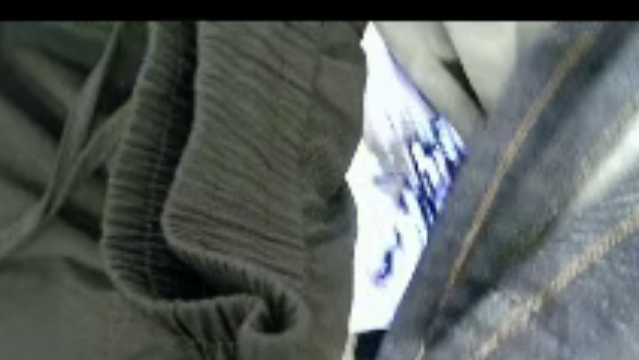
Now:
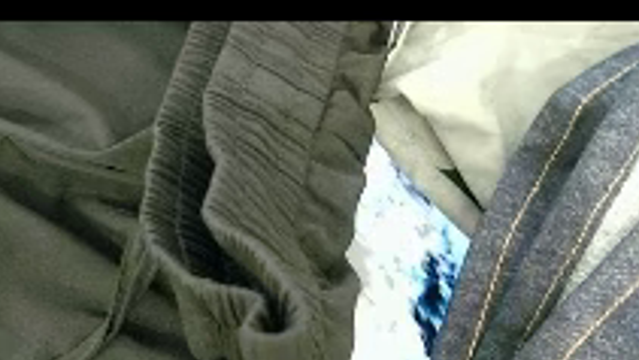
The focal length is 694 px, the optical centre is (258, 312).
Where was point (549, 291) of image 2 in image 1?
[554, 206]
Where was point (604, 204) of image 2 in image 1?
[624, 117]
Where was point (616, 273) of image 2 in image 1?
[628, 197]
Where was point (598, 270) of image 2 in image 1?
[608, 191]
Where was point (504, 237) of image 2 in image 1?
[506, 145]
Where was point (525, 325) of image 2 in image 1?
[523, 239]
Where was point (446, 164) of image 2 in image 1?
[447, 53]
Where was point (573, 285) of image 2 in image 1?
[580, 204]
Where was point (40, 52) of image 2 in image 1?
out of view
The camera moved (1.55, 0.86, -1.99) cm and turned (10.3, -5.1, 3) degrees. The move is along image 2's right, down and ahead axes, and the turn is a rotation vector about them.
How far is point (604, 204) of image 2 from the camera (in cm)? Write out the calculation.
Same point in image 1: (624, 117)
Lens distortion: small
Corrected for the turn = (624, 117) rotated by (-10.3, 5.1, -3) degrees = (684, 219)
Disparity in x = 684 − 604 = 80 px
Pixels from centre = 684 − 258 = 426 px
Depth = (focal length × move right − pixels from centre × move ahead) / disparity = (694 × 1.55 − 426 × (-1.99)) / 80 = (1075.7 − (-847.74)) / 80 = 1923.44 / 80 = 24.0 cm
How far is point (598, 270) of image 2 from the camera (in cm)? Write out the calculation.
Same point in image 1: (608, 191)
Lens distortion: small
Corrected for the turn = (608, 191) rotated by (-10.3, 5.1, -3) degrees = (678, 294)
Disparity in x = 678 − 598 = 80 px
Pixels from centre = 678 − 258 = 420 px
Depth = (focal length × move right − pixels from centre × move ahead) / disparity = (694 × 1.55 − 420 × (-1.99)) / 80 = (1075.7 − (-835.8)) / 80 = 1911.5 / 80 = 23.9 cm
